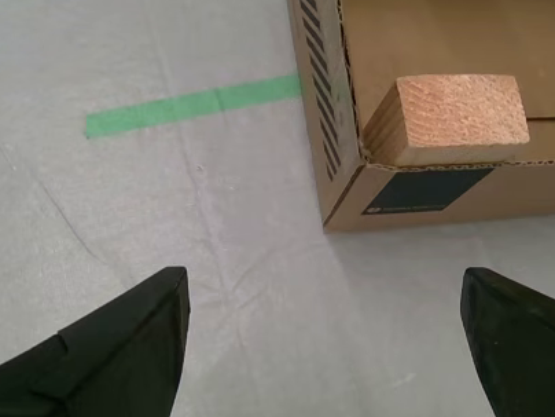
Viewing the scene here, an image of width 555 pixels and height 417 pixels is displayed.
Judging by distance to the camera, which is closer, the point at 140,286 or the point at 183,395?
the point at 140,286

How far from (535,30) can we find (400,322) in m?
0.262

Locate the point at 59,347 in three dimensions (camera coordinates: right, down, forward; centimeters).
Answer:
(-2.8, 1.8, 7.0)

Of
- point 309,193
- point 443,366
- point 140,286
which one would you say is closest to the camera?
point 140,286

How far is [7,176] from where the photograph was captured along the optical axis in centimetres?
34.4

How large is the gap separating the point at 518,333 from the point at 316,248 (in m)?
0.267

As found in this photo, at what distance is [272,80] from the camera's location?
393 mm

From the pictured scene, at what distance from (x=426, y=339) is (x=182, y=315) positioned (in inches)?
10.67

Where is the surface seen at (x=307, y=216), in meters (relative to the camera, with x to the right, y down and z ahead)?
(0.019, 0.006, 0.359)

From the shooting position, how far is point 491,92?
0.255 meters

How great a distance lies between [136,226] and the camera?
13.51 inches

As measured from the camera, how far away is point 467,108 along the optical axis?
0.251 m

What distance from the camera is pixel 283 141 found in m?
0.377

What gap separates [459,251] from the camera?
0.363 meters

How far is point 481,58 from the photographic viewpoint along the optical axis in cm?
41.3

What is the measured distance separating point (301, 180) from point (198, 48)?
0.126m

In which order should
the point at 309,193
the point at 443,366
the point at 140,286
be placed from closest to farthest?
the point at 140,286 < the point at 443,366 < the point at 309,193

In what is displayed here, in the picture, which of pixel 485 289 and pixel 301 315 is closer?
pixel 485 289

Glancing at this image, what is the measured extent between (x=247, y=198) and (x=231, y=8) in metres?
0.156

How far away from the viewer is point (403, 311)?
0.345 meters

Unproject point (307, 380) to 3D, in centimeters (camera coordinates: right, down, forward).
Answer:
(1.7, 10.2, 32.3)

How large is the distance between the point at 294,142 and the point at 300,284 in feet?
0.327

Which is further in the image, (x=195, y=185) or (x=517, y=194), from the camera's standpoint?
(x=195, y=185)
